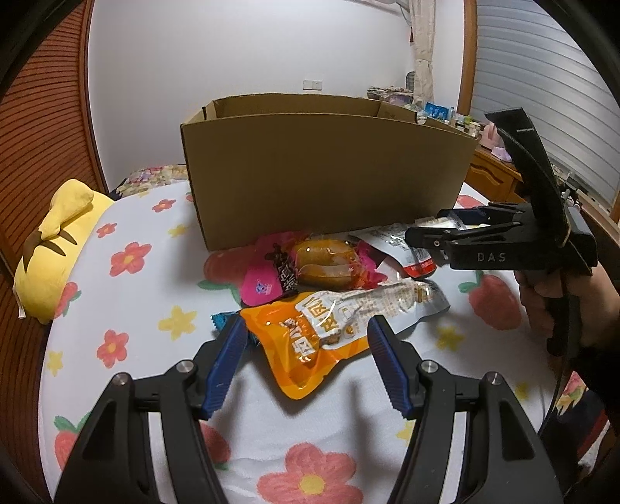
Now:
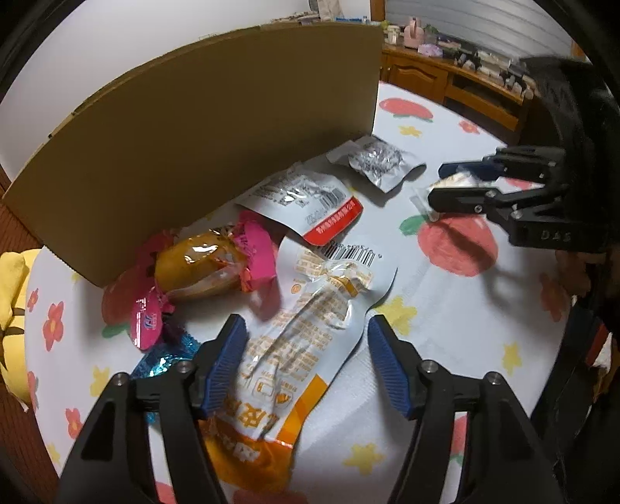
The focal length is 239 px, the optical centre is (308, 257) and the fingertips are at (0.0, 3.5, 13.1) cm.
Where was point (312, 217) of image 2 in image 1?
[409, 259]
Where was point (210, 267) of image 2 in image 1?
[344, 261]
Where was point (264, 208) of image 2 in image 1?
[376, 243]
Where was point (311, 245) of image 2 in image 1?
[408, 274]
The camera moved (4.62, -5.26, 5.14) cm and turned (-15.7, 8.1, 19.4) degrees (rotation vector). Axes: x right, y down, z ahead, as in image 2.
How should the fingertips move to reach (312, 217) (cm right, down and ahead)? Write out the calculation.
In image 1: (409, 259)
Lens distortion: small
With the camera's turn undone = (409, 259) rotated by (15.7, -8.1, -19.4) degrees = (360, 166)
Shift in y = 166 − 217 = -51 px
Pixels from centre = 166 − 257 = -91 px
Depth = (focal length × move down − pixels from centre × move ahead) ÷ shift = (239 × (-5.26) − (-91) × 5.14) ÷ (-51) = (-1257.14 − (-467.74)) ÷ (-51) = -789.4 ÷ (-51) = 15.5 cm
Right of the camera = (x − centre x) × depth ÷ focal length = (312 − 308) × 15.5 ÷ 239 = 0.3 cm
Down from the camera = (y − centre y) × depth ÷ focal length = (217 − 257) × 15.5 ÷ 239 = -2.6 cm
Offset = (right, down, depth) − fingertips = (0.3, -2.6, 15.5) − (0.0, 3.5, 13.1) = (0.3, -6.1, 2.4) cm
Would the fingertips close on that exact spot? no
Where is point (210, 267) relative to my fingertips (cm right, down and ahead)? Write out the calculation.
In image 1: (344, 261)
Lens distortion: small
With the camera's turn undone = (344, 261) rotated by (15.7, -8.1, -19.4) degrees = (299, 189)
Shift in x = 299 − 210 = 89 px
Pixels from centre = 299 − 308 = -9 px
Depth = (focal length × move right − pixels from centre × move ahead) ÷ shift = (239 × 4.62 − (-9) × 5.14) ÷ 89 = (1104.18 − (-46.26)) ÷ 89 = 1150.44 ÷ 89 = 12.9 cm
Right of the camera ≈ -5.6 cm
Down from the camera ≈ 0.6 cm
Offset = (right, down, depth) − fingertips = (-5.6, 0.6, 12.9) − (0.0, 3.5, 13.1) = (-5.6, -2.9, -0.2) cm
Would the fingertips close on that exact spot? no
